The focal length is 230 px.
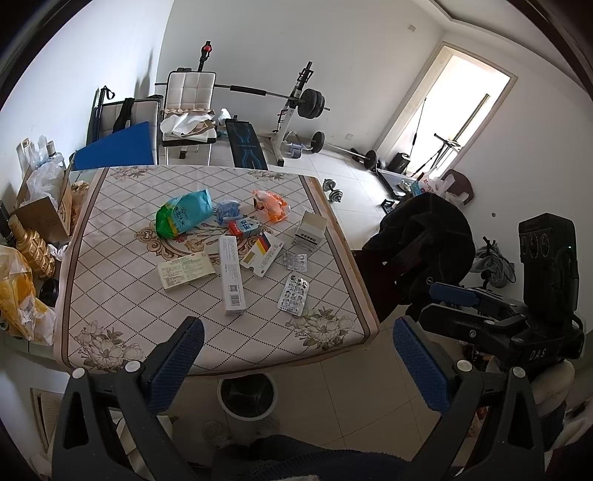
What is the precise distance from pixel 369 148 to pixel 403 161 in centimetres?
54.6

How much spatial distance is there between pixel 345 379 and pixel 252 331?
1.004 metres

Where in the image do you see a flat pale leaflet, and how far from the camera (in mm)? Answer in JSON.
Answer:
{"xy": [185, 269], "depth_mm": 519}

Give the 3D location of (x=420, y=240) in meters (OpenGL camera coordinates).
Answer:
(0.642, 0.058, -1.078)

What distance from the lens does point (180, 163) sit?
5.779ft

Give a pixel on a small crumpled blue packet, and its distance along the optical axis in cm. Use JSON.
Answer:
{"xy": [228, 209], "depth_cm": 68.1}

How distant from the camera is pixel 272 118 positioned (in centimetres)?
225.1

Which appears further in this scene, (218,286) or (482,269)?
(482,269)

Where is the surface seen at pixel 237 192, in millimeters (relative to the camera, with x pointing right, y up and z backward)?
(-208, 204, -753)

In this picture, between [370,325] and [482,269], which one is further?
[482,269]

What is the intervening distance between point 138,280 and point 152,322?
0.378ft

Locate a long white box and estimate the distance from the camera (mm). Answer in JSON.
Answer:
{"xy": [232, 273], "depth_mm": 544}

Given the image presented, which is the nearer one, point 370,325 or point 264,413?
point 370,325

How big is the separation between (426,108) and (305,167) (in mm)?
2127

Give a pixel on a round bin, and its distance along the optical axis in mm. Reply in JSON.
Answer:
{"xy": [247, 396], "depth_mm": 933}

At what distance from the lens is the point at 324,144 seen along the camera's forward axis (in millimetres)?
2755

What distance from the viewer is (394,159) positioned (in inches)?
119.53

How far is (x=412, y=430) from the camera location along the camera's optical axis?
108.2cm

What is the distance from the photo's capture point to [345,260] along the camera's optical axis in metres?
0.750

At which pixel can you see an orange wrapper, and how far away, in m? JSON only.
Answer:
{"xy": [272, 201], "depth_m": 0.699}

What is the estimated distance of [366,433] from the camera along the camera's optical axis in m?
1.022

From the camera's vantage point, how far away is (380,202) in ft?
8.150
